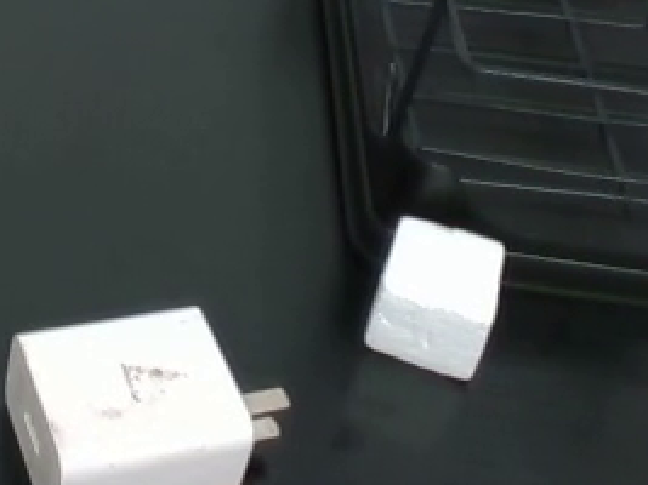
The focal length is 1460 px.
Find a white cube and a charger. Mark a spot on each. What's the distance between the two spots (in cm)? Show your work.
White cube: at (438, 297), depth ~ 42.3 cm
Charger: at (129, 413), depth ~ 37.8 cm
Difference in the image plane ~ 9.0 cm
Depth difference = 42.3 - 37.8 = 4.5 cm
Straight-line distance = sqrt(difference in the image plane**2 + depth difference**2) = sqrt(9.0**2 + 4.5**2) = 10.1 cm
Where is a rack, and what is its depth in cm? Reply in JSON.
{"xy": [561, 81], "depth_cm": 50.4}
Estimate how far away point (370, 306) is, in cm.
43.5
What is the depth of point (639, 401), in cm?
44.8
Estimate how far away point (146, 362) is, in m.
0.393
